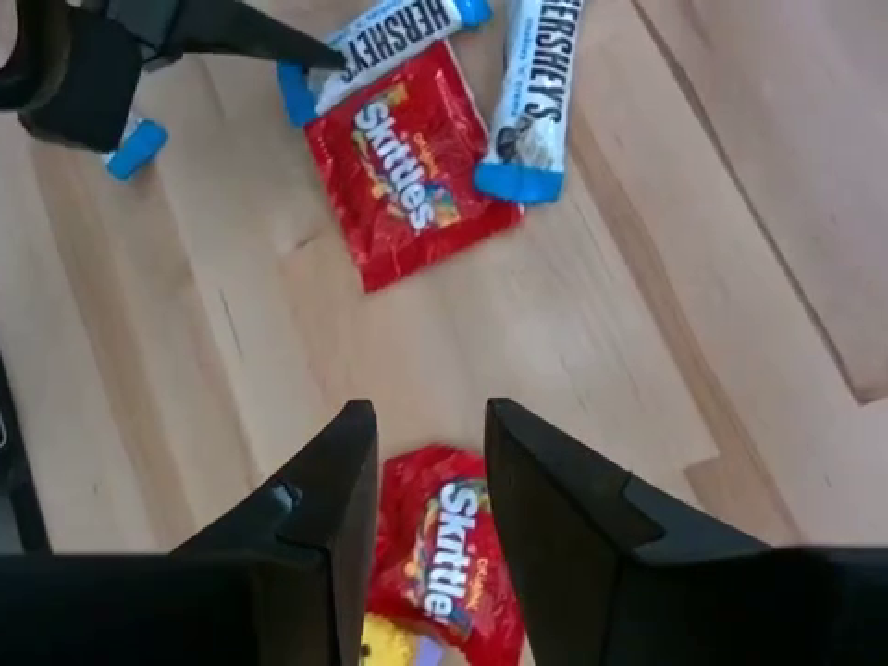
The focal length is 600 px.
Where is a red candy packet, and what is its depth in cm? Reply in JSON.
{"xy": [396, 141], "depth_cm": 24.8}
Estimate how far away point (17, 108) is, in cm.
17.7
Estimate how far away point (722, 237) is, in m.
0.208
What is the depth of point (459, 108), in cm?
24.1
